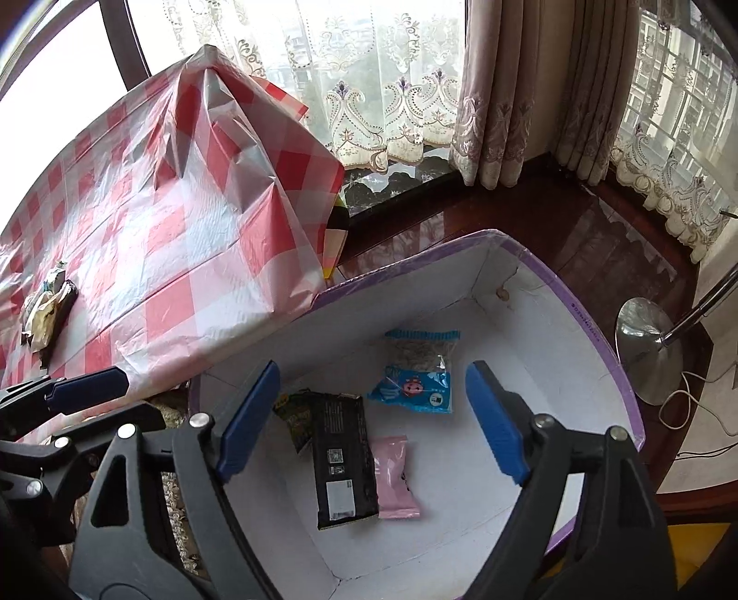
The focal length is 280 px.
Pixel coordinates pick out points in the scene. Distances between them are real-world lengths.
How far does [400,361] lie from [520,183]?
1340mm

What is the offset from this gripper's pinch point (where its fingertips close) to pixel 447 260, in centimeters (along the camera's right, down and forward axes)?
(6.4, -6.1, 11.8)

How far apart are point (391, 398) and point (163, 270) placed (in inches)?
10.11

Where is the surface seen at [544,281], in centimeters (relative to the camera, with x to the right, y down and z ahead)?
(15.1, -0.5, 21.9)

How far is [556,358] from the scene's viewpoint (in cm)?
23.0

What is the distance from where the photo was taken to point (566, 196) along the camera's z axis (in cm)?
122.8

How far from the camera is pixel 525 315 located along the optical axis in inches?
10.24

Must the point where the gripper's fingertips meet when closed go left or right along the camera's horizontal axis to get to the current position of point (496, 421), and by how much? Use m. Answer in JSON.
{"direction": "right", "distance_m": 0.039}

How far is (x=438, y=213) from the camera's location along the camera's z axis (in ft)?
3.715

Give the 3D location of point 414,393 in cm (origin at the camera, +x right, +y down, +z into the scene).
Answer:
(4.0, 10.4, 26.4)

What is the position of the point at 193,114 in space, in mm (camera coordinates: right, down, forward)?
(-215, -205, 240)

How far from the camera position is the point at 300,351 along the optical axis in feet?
0.855

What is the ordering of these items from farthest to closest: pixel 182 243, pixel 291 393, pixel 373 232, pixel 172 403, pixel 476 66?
pixel 373 232, pixel 476 66, pixel 291 393, pixel 182 243, pixel 172 403

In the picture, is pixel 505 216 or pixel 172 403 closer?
pixel 172 403

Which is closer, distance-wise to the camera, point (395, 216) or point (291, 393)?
point (291, 393)

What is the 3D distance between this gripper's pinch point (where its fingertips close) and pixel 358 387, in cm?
17.1

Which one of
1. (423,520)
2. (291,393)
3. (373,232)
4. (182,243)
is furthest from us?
(373,232)

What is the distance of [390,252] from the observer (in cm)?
106.6

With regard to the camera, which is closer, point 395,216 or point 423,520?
point 423,520

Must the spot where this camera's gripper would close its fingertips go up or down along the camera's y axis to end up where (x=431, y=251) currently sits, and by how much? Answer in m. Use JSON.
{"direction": "up", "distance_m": 0.066}

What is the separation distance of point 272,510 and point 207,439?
0.205 meters

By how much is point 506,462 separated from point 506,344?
0.255 metres

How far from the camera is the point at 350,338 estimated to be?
0.934ft

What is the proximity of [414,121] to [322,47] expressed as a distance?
1.424ft

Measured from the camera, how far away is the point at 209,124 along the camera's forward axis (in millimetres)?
215

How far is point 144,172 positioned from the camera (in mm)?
319

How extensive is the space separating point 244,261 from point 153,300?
0.338 ft
